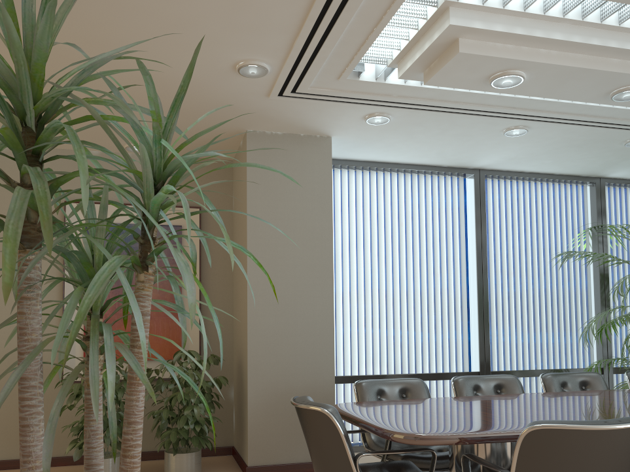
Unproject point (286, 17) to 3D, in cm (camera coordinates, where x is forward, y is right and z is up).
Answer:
(346, -16, 124)

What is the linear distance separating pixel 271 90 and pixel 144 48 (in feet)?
3.31

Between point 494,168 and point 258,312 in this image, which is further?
point 494,168

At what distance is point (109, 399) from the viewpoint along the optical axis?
3.48 ft

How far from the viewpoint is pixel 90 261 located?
1.35 metres

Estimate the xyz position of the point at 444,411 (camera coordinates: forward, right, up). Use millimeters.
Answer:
(3394, 781, -1055)

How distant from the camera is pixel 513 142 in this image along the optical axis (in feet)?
18.8

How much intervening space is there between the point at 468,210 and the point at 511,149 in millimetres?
954

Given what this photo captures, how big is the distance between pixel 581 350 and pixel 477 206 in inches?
84.2

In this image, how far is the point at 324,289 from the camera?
205 inches

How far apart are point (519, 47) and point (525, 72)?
22 centimetres

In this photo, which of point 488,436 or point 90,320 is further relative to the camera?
point 488,436

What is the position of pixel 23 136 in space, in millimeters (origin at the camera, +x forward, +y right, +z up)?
(1178, -584, 199)

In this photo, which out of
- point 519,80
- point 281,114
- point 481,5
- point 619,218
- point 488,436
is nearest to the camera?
point 488,436

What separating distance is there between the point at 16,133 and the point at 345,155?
5011 millimetres

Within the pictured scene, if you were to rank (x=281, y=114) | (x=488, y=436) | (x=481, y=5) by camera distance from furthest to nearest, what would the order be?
1. (x=281, y=114)
2. (x=481, y=5)
3. (x=488, y=436)

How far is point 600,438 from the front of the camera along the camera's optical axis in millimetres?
2304

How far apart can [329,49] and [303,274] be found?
81.2 inches

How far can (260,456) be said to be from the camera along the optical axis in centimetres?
482

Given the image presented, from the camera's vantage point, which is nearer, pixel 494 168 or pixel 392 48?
pixel 392 48

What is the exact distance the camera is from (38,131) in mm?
1185

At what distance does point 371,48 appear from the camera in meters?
3.97

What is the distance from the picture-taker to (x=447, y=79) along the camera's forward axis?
3860 mm
